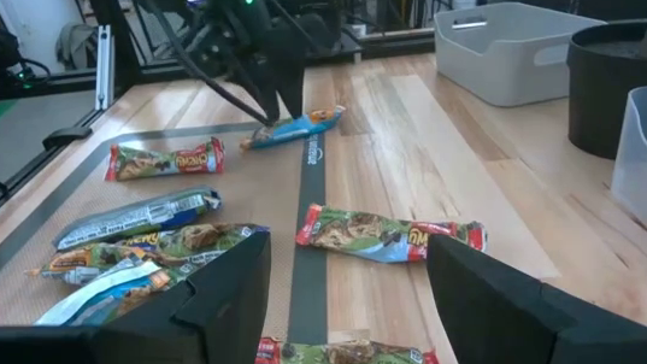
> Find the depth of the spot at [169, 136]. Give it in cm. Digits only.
50.8
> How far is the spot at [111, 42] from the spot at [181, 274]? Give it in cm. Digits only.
54.9
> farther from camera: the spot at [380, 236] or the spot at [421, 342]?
spot at [380, 236]
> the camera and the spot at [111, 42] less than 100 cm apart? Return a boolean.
true
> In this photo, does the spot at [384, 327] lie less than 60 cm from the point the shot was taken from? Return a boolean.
true
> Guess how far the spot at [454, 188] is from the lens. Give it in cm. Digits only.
36.0
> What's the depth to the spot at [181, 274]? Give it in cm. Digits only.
26.9
